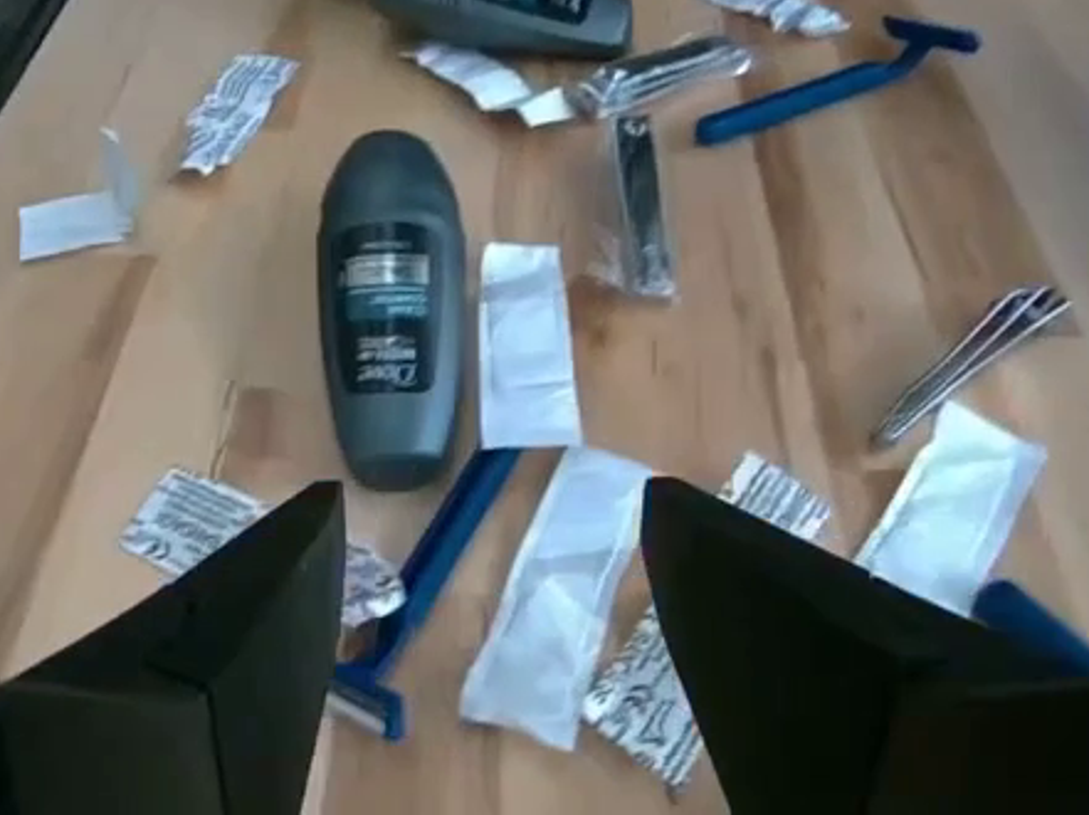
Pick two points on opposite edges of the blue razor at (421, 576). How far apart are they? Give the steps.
Actual size ~ 7.8 cm
Opposite edges: (362, 721), (472, 454)
Size in the image = sqrt((472 - 362)**2 + (721 - 454)**2) = 289 px
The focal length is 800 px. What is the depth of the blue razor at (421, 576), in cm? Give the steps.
Depth = focal length * actual size / size in the image = 800 * 7.8 / 289 = 21.6 cm
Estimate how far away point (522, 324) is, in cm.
25.0
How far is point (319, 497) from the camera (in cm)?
9.8
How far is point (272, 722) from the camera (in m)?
0.07
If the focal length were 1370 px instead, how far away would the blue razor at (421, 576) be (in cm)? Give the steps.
Depth = focal length * actual size / size in the image = 1370 * 7.8 / 289 = 37.0 cm
